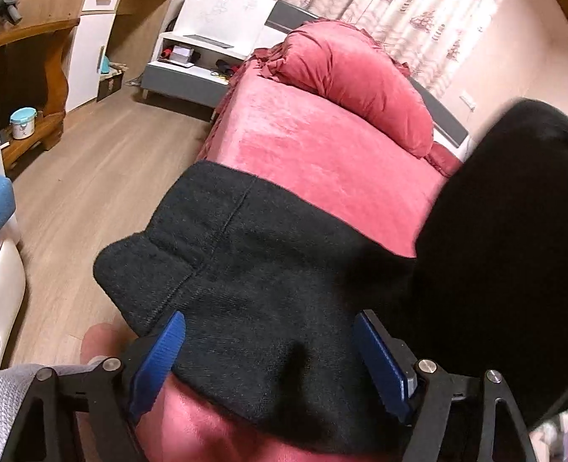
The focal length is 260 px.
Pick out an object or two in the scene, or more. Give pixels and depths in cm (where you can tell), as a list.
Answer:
- wooden desk (19, 57)
- wooden floor (103, 183): 74.7 cm
- white nightstand (195, 52): 126.9 cm
- pink pillow (355, 73): 84.7 cm
- black knitted garment (254, 267)
- pink bed cover (313, 149): 44.3 cm

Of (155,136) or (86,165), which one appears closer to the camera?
(86,165)

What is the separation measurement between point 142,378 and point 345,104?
3.598 ft

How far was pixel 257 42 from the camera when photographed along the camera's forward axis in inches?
51.31

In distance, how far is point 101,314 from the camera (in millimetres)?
486

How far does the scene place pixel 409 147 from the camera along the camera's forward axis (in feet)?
3.430

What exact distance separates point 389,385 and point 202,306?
0.335 feet

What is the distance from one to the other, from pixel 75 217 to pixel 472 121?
293.9cm

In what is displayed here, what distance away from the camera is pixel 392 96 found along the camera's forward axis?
3.021 ft

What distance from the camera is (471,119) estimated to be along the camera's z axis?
5.938ft

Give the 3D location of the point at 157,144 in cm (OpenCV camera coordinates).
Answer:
(-58.5, -41.1, 104.8)

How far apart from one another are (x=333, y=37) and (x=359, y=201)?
907mm

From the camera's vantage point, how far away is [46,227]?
52.5cm

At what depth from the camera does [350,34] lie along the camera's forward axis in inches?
40.50

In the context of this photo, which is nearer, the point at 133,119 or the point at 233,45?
the point at 133,119

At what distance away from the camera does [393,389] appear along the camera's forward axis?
0.066m

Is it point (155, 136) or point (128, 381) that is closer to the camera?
point (128, 381)

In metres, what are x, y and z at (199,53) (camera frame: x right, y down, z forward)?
(-0.518, -1.145, 1.293)
